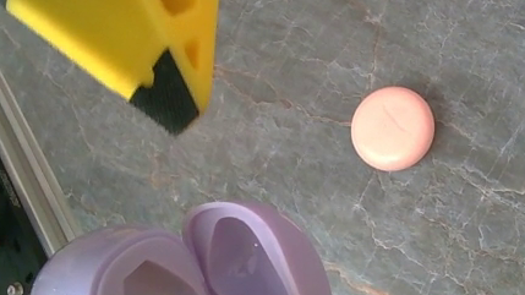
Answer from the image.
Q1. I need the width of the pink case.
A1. Approximately 48 mm

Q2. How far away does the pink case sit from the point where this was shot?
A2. Approximately 273 mm

